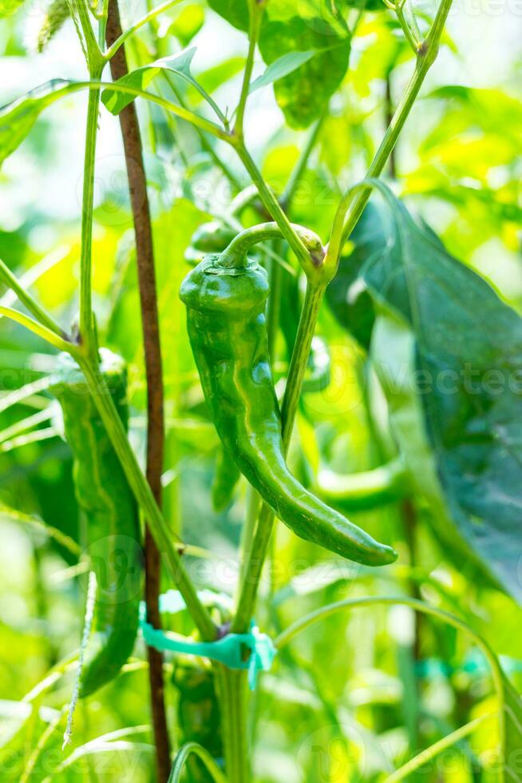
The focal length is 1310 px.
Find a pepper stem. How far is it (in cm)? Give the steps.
Location: (270, 233)
Opposite edges: (229, 244), (324, 249)
Size in the image = sqrt((324 - 229)**2 + (249 - 244)**2) = 95 px
True size ~ 3.1 cm
Depth = focal length * true size / size in the image = 1310 * 3.1 / 95 = 42.7 cm
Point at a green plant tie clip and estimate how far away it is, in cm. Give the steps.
Location: (211, 649)
Opposite edges: (140, 613), (272, 661)
Size in the image = sqrt((272 - 140)**2 + (661 - 613)**2) = 140 px
True size ~ 5.4 cm
Depth = focal length * true size / size in the image = 1310 * 5.4 / 140 = 50.5 cm
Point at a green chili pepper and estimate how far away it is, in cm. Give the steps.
Location: (104, 518)
Opposite edges: (101, 351), (116, 674)
Size in the image = sqrt((116 - 101)**2 + (674 - 351)**2) = 323 px
True size ~ 12.6 cm
Depth = focal length * true size / size in the image = 1310 * 12.6 / 323 = 51.1 cm
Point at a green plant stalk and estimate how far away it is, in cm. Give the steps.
Location: (288, 426)
Opposite edges: (240, 632), (317, 284)
Size in the image = sqrt((317 - 240)**2 + (632 - 284)**2) = 356 px
True size ~ 12.4 cm
Depth = focal length * true size / size in the image = 1310 * 12.4 / 356 = 45.6 cm
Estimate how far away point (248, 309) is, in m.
0.435
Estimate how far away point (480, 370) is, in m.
0.531
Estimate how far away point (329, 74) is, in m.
0.523
